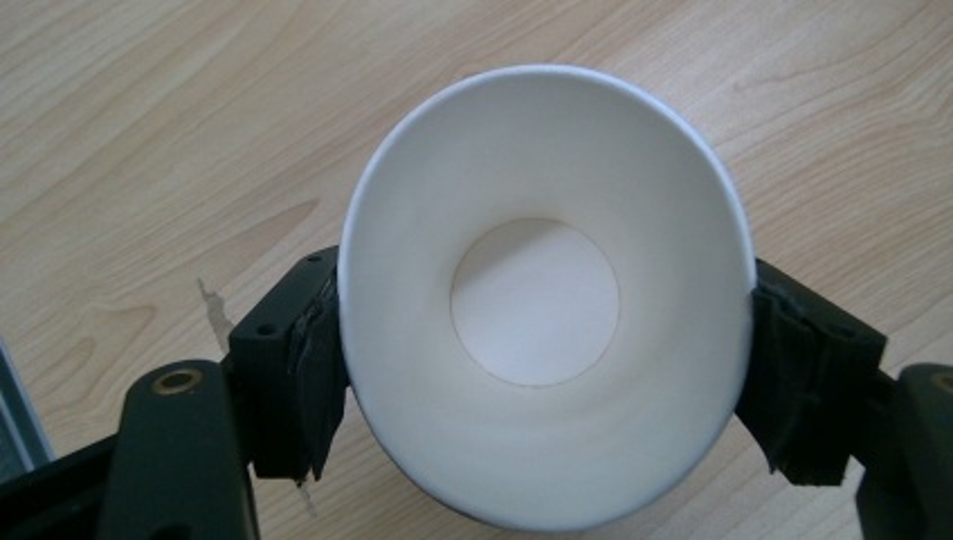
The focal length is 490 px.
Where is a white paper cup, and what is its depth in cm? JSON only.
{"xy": [547, 266], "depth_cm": 13.3}
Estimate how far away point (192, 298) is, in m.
0.18
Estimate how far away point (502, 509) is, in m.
0.08
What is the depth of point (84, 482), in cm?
6.2
